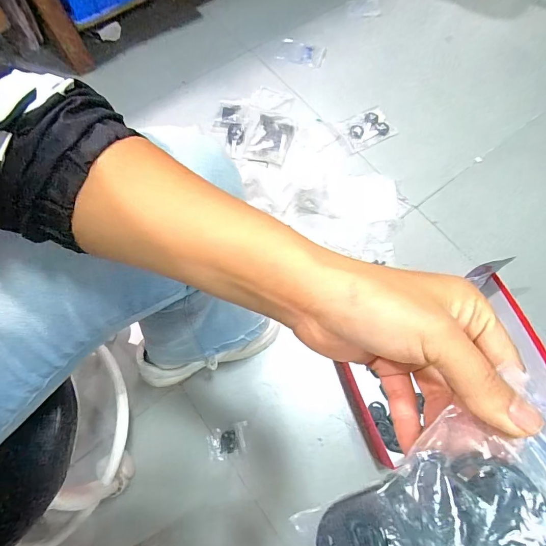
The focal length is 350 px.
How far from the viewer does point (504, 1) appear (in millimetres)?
1021

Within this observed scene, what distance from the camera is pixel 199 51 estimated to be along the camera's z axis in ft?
2.903

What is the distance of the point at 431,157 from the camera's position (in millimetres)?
803

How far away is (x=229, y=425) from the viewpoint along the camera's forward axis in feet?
1.976

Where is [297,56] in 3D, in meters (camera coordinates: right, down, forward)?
(0.061, -0.549, 0.897)

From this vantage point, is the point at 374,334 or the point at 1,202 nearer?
the point at 374,334

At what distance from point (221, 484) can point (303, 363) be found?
23.4 centimetres

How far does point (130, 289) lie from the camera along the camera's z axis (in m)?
0.258

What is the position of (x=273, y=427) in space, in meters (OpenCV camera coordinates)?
(0.000, 0.260, 0.597)

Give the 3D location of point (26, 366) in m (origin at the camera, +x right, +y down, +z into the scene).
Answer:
(-0.204, 0.078, 0.293)

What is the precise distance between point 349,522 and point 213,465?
0.508 m

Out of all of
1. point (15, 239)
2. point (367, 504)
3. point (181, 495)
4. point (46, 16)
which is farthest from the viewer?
point (46, 16)

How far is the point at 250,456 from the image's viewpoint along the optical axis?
58.7cm

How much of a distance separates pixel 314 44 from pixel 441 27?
0.325 meters

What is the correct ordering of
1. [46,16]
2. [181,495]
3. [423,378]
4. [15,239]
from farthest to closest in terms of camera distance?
[46,16] > [181,495] > [15,239] > [423,378]

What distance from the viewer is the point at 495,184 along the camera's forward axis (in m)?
0.792

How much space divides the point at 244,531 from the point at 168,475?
0.148m

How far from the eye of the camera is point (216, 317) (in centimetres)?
43.7

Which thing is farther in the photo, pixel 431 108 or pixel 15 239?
pixel 431 108

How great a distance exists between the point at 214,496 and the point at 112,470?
0.168 meters

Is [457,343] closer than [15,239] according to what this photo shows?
Yes

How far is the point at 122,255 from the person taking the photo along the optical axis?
0.204 m

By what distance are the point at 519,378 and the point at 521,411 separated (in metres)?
0.018
